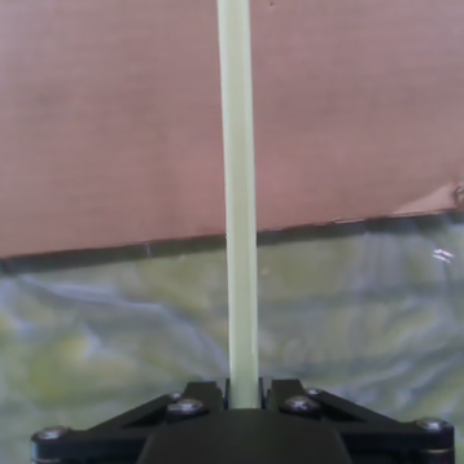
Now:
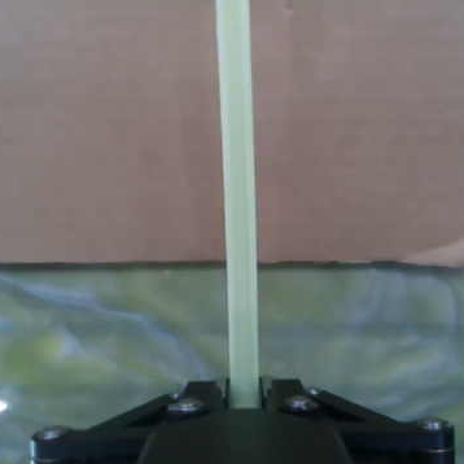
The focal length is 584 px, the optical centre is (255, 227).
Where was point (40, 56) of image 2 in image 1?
[68, 59]
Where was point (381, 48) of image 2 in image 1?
[347, 30]
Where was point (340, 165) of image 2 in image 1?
[326, 132]
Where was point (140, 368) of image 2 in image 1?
[160, 363]
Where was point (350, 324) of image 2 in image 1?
[353, 292]
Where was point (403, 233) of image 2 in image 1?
[388, 189]
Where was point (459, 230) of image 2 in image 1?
[434, 180]
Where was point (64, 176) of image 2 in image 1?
[88, 164]
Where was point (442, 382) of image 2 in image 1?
[445, 344]
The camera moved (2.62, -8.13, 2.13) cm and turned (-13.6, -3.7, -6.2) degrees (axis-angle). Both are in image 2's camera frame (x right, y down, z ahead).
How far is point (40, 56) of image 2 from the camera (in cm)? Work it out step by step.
Match in image 1: (68, 59)
Lens distortion: small
With the camera's turn undone = (68, 59) rotated by (13.6, 3.7, 6.2) degrees = (120, -120)
Disparity in y = -120 - 56 = -176 px
Pixels from centre = -120 - 227 = -347 px
Depth = (focal length × move down - pixels from centre × move ahead) / disparity = (584 × (-8.13) - (-347) × 2.13) / (-176) = (-4747.92 - (-739.11)) / (-176) = -4008.81 / (-176) = 22.8 cm
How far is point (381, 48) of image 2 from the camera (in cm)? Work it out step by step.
Match in image 1: (347, 30)
Lens distortion: small
With the camera's turn undone = (347, 30) rotated by (13.6, 3.7, 6.2) degrees = (431, -130)
Disparity in y = -130 - 48 = -178 px
Pixels from centre = -130 - 227 = -357 px
Depth = (focal length × move down - pixels from centre × move ahead) / disparity = (584 × (-8.13) - (-357) × 2.13) / (-178) = (-4747.92 - (-760.41)) / (-178) = -3987.51 / (-178) = 22.4 cm
